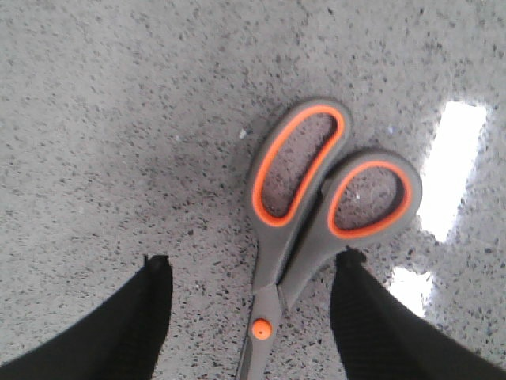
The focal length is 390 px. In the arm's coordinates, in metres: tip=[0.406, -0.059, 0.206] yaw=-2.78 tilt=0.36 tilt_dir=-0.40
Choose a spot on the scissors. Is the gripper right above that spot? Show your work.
Scissors: at (297, 241)
Going straight down, the gripper lands at: (292, 223)
Error right in the picture ≈ 0.002 m
Error up in the picture ≈ -0.011 m
Picture right, in the arm's axes = (cos(yaw), sin(yaw)) = (cos(-2.78), sin(-2.78)) = (-0.935, -0.354)
Picture up, in the arm's axes = (-sin(yaw), cos(yaw)) = (0.354, -0.935)
Move = error right · picture right + error up · picture up = 0.002 · (-0.935, -0.354) + (-0.011) · (0.354, -0.935) = (-0.006, 0.010) m
Target = tip + move = (0.406, -0.059) + (-0.006, 0.010) = (0.400, -0.049) m
Length of the move = √((-0.006)² + 0.010²) = 0.012 m
Lined up (within 0.02 m)? 0.012 < 0.02, so yes
